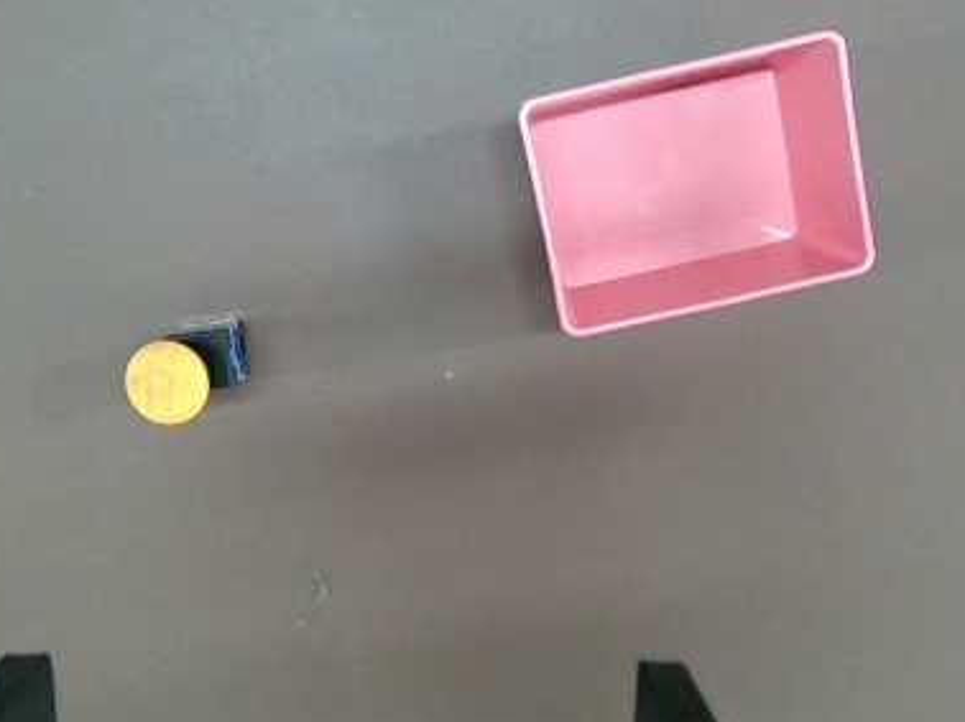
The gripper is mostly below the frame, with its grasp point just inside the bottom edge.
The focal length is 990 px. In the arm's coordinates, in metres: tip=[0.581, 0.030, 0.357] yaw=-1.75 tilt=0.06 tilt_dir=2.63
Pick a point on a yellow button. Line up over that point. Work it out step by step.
Yellow button: at (167, 376)
Going straight down, the gripper lands at: (405, 324)
Offset right in the image ≈ -0.105 m
Offset up in the image ≈ -0.010 m
Image right, in the arm's axes = (cos(yaw), sin(yaw)) = (cos(-1.75), sin(-1.75)) = (-0.178, -0.984)
Image up, in the arm's axes = (-sin(yaw), cos(yaw)) = (0.984, -0.178)
Move = offset right * image right + offset up * image up = -0.105 * (-0.178, -0.984) + (-0.010) * (0.984, -0.178) = (0.009, 0.105) m
Target = tip + move = (0.581, 0.030) + (0.009, 0.105) = (0.590, 0.135) m
Length of the move = sqrt(0.009^2 + 0.105^2) = 0.105 m
Lined up before moving (within 0.02 m)? 0.105 >= 0.02, so no
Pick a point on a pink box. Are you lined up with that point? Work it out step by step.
Pink box: at (700, 184)
Going straight down, the gripper lands at: (405, 324)
Offset right in the image ≈ 0.153 m
Offset up in the image ≈ 0.072 m
Image right, in the arm's axes = (cos(yaw), sin(yaw)) = (cos(-1.75), sin(-1.75)) = (-0.178, -0.984)
Image up, in the arm's axes = (-sin(yaw), cos(yaw)) = (0.984, -0.178)
Move = offset right * image right + offset up * image up = 0.153 * (-0.178, -0.984) + 0.072 * (0.984, -0.178) = (0.044, -0.163) m
Target = tip + move = (0.581, 0.030) + (0.044, -0.163) = (0.625, -0.133) m
Length of the move = sqrt(0.044^2 + (-0.163)^2) = 0.169 m
Lined up (within 0.02 m)? 0.169 >= 0.02, so no
